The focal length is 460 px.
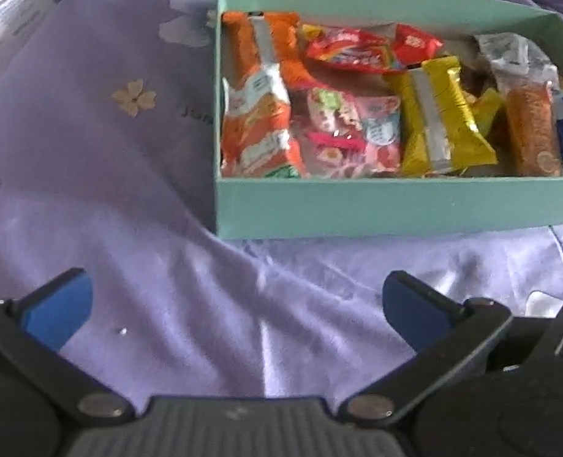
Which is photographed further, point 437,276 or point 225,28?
point 225,28

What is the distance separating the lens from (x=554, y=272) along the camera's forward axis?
0.950 feet

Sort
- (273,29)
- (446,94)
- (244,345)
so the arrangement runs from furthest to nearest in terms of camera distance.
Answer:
1. (273,29)
2. (446,94)
3. (244,345)

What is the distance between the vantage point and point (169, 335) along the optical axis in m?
0.242

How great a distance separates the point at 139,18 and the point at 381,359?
37.4 cm

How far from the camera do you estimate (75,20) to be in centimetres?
39.2

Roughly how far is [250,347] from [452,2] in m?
0.377

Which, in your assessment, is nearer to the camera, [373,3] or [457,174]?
[457,174]

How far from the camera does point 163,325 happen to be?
0.244 m

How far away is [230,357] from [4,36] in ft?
1.538

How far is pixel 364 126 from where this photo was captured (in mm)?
319

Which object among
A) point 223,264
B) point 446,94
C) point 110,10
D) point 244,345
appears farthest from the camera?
point 110,10

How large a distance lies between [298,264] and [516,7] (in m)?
0.373

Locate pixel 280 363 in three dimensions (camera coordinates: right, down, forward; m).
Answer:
(0.001, 0.073, 0.241)

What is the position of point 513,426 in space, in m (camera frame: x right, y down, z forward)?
(0.035, 0.030, 0.057)

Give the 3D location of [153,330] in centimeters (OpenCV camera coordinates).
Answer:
(-6.9, 5.8, 24.2)

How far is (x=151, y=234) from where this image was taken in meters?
0.273

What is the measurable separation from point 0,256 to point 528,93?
405 mm

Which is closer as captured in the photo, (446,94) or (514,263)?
(514,263)

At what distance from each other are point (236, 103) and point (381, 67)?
126 millimetres

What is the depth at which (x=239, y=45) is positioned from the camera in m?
0.359

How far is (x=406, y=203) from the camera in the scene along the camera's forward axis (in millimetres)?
261

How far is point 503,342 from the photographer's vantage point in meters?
0.088
